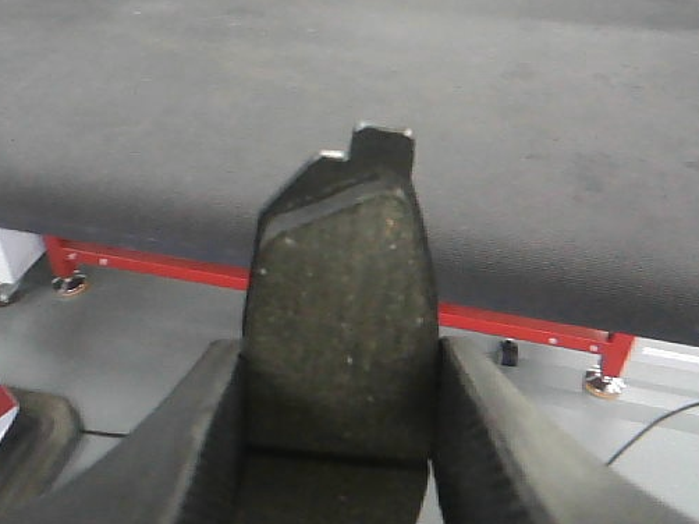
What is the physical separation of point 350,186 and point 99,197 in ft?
2.024

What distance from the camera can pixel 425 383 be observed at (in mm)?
123

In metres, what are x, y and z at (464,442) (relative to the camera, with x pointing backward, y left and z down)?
(-0.102, -0.017, 0.026)

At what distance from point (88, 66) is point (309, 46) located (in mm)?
293

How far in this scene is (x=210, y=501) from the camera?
91mm

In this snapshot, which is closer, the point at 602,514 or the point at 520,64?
the point at 602,514

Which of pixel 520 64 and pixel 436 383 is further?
pixel 520 64

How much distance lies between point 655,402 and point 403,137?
1.641m

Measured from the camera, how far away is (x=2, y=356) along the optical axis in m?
1.584

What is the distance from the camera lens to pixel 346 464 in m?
0.124

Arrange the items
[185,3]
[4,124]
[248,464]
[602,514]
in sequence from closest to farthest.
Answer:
[602,514]
[248,464]
[4,124]
[185,3]

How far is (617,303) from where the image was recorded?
1.945 ft

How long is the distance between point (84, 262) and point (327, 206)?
1.834 metres

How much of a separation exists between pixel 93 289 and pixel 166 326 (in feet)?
0.801

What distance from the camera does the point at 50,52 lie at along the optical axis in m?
0.913

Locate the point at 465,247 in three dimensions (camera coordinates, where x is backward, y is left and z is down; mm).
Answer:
(-616, -104, -13)

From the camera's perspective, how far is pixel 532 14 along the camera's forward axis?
104.3 cm

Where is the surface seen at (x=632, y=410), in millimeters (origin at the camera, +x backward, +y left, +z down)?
(-1558, -624, 326)

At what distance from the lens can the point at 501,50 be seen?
93.1cm

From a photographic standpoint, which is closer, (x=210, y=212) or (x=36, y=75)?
(x=210, y=212)

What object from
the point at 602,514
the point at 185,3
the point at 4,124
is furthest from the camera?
the point at 185,3

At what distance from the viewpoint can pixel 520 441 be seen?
89 mm

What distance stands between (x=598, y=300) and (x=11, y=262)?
1403 mm
